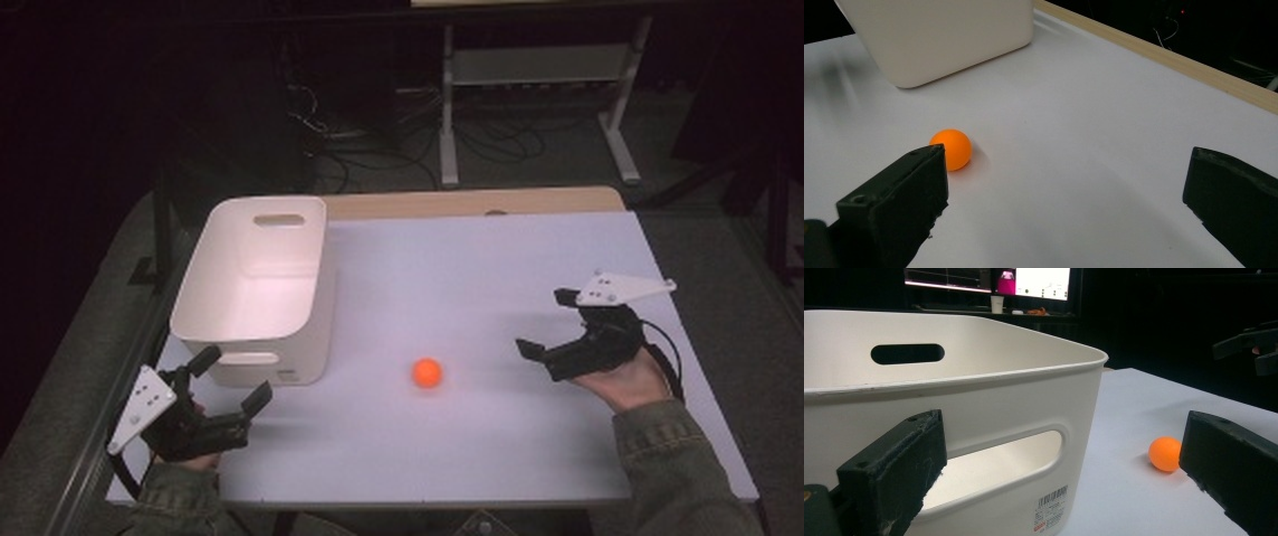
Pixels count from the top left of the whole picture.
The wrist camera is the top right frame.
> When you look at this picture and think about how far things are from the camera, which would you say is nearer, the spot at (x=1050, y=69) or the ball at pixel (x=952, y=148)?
the ball at pixel (x=952, y=148)
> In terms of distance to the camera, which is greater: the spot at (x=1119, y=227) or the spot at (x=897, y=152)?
the spot at (x=897, y=152)
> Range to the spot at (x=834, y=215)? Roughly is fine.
about 21 cm
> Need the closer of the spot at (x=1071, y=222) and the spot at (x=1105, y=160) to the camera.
the spot at (x=1071, y=222)
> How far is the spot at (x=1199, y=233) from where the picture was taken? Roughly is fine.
about 20 cm
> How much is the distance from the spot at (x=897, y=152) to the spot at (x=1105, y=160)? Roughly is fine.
about 22 cm
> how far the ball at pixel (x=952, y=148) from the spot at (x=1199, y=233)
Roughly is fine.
about 22 cm
